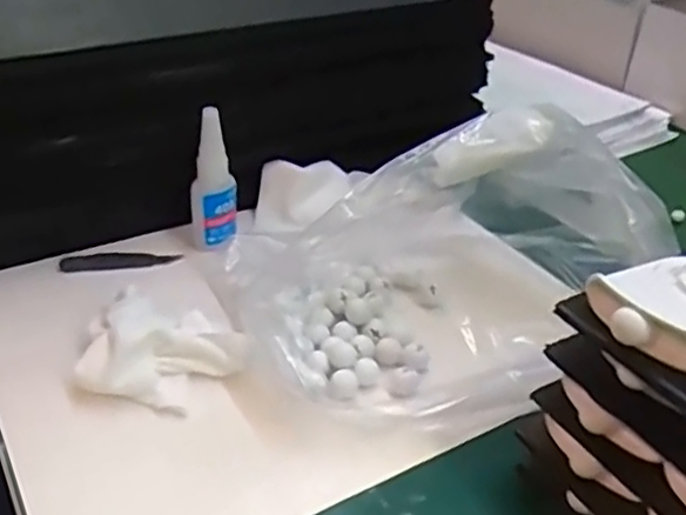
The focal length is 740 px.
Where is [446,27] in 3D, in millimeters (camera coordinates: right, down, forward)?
(89, -198, 640)

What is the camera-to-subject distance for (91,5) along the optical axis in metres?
0.71

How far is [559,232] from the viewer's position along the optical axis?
1.902ft

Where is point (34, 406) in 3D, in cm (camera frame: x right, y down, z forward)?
(-17.2, 8.3, 40.1)

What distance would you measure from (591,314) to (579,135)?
15.3 cm

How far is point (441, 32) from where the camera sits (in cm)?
63.9

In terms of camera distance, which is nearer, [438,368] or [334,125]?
[438,368]

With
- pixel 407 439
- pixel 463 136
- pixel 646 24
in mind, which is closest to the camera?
pixel 407 439

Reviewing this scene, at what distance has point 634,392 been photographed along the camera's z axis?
0.32m

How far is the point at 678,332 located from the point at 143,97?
13.57 inches

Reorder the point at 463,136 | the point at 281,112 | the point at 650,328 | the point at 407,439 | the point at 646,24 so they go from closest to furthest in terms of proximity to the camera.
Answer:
the point at 650,328 → the point at 407,439 → the point at 463,136 → the point at 281,112 → the point at 646,24

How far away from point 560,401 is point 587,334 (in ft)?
0.13

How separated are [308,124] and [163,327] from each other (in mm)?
235

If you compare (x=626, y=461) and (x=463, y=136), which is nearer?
(x=626, y=461)

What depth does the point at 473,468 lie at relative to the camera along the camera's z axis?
398 mm

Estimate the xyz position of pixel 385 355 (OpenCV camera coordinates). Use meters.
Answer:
(0.026, 0.061, 0.458)

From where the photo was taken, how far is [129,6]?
2.471ft

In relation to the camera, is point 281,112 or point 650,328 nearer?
point 650,328

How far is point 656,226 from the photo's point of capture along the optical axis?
0.46 metres

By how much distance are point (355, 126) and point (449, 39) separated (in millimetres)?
115

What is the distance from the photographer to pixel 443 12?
63.4cm

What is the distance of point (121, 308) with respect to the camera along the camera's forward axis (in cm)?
42.8

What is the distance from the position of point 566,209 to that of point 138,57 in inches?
12.99
